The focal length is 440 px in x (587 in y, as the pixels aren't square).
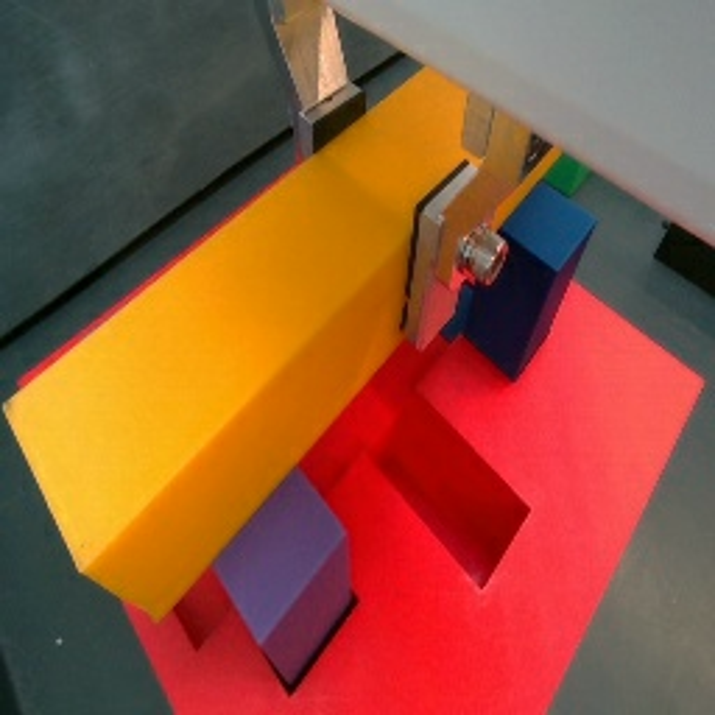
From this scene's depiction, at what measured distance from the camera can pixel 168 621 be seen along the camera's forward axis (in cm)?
15.9

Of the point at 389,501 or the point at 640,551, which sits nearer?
the point at 389,501

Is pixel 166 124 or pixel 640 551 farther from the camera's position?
pixel 166 124

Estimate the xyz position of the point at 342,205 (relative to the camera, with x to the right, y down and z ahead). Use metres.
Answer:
(-0.002, -0.032, 0.119)

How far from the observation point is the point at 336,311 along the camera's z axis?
10.2 cm

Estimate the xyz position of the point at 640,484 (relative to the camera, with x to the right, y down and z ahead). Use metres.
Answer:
(0.121, 0.038, 0.179)

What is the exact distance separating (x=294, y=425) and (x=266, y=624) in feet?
0.120

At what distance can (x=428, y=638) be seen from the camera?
15.5cm

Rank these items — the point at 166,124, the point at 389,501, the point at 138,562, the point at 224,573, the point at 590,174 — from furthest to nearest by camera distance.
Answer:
the point at 590,174 → the point at 166,124 → the point at 389,501 → the point at 224,573 → the point at 138,562

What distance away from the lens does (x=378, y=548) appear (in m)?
0.169

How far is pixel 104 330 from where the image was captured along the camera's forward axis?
99mm

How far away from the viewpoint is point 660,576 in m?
0.215

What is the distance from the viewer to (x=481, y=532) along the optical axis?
21.1 centimetres

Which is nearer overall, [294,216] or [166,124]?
[294,216]

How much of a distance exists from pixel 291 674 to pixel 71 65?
31.9cm

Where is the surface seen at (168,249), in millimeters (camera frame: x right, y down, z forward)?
(-134, -62, 325)

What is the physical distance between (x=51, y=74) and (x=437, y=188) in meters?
0.299

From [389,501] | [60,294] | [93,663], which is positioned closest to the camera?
[389,501]

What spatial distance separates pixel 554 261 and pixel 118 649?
0.229 m

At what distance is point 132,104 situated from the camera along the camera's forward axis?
0.312 metres

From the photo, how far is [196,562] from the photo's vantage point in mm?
103

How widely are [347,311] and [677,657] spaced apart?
20.9 cm

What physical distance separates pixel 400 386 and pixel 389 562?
6.9cm
